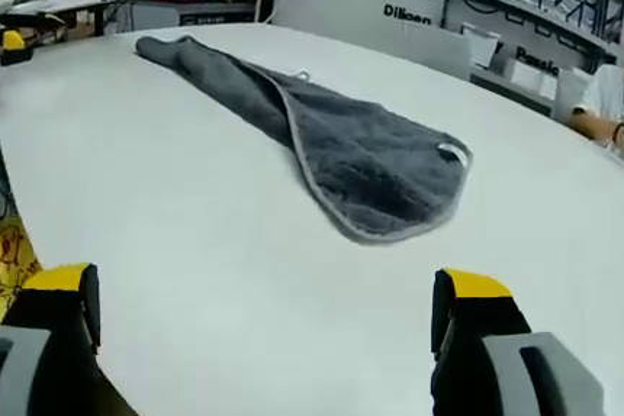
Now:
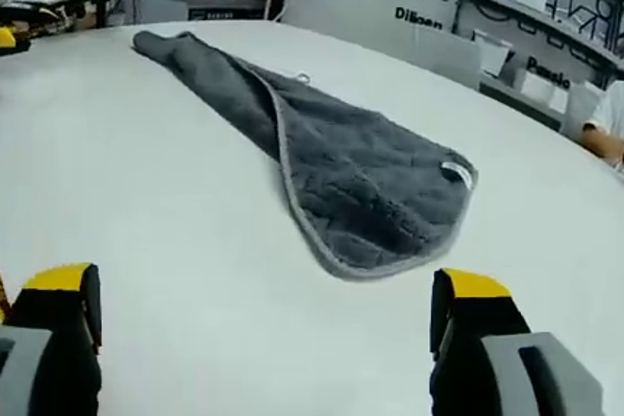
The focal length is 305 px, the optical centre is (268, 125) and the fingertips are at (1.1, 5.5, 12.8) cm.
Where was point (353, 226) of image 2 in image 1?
[366, 199]
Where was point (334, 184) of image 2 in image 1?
[345, 163]
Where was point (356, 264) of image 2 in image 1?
[371, 230]
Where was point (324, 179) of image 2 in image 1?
[335, 159]
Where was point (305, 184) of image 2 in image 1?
[319, 165]
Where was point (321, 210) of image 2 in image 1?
[336, 187]
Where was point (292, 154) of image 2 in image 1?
[304, 141]
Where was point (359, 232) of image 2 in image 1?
[371, 204]
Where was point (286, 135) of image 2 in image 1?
[297, 125]
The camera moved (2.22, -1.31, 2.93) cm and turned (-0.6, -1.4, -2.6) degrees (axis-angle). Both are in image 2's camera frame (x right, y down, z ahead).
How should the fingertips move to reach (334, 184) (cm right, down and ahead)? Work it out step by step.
In image 1: (345, 163)
Lens distortion: small
Without the rotation = (345, 163) rotated by (0.6, 1.4, 2.6) degrees = (351, 164)
Disparity in y = 164 - 184 = -20 px
Pixels from centre = 164 - 125 = 39 px
Depth = (focal length * move down - pixels from centre * move ahead) / disparity = (305 * (-1.31) - 39 * 2.93) / (-20) = (-399.55 - 114.27) / (-20) = -513.82 / (-20) = 25.7 cm
Right of the camera: about 5.8 cm
Down from the camera: about 5.2 cm
From the fingertips = (right, down, depth) - fingertips = (5.8, 5.2, 25.7) - (1.1, 5.5, 12.8) = (4.7, -0.3, 12.9) cm
Would the fingertips close on that exact spot? no
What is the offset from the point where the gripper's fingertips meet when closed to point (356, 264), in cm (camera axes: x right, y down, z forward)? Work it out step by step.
In image 1: (371, 230)
Lens distortion: too large to triangulate
Estimated depth: about 19.9 cm
Right of the camera: about 6.4 cm
Down from the camera: about 10.2 cm
From the fingertips = (right, down, depth) - fingertips = (6.4, 10.2, 19.9) - (1.1, 5.5, 12.8) = (5.3, 4.7, 7.1) cm
Would the fingertips close on that exact spot? no
